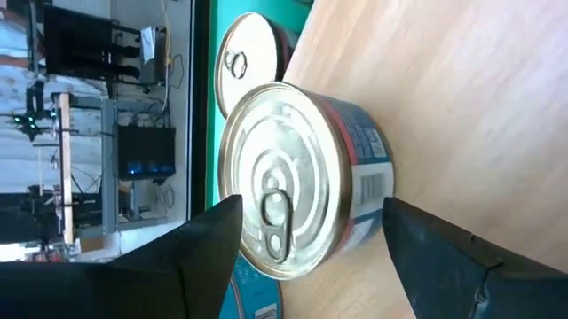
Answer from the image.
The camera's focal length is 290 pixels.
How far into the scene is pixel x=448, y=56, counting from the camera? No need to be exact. 105 mm
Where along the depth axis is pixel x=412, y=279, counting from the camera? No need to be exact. 85 mm
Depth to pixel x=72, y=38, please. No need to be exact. 2746 mm
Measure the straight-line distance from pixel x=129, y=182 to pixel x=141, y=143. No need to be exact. 583 mm
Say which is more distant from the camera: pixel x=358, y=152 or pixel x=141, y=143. pixel x=141, y=143
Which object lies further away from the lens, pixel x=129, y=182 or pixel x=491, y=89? pixel x=129, y=182
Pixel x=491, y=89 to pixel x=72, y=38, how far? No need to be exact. 3602 mm
